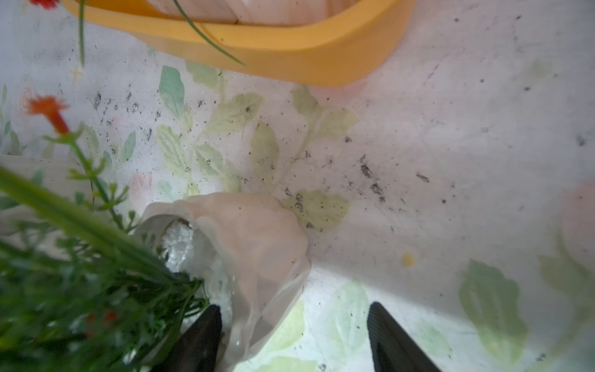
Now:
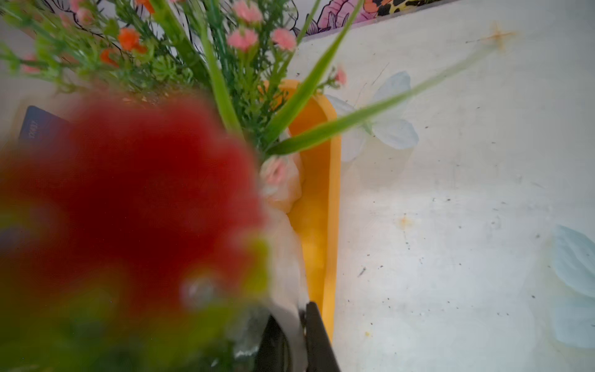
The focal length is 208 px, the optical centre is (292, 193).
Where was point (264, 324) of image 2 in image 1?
moved
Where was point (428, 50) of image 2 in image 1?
out of view
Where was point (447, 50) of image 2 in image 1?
out of view
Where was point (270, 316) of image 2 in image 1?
moved
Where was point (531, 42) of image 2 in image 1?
out of view
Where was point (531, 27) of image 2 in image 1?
out of view
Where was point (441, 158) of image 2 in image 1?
out of view
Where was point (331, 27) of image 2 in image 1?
out of view
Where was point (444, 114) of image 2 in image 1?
out of view
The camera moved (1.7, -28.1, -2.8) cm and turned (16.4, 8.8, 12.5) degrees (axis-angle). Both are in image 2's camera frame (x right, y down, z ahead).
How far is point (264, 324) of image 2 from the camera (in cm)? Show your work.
In image 1: it moved, so can't triangulate
Depth ≈ 7.8 cm
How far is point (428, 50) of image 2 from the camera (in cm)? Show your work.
In image 1: out of view, so can't triangulate
Depth ≈ 23.3 cm
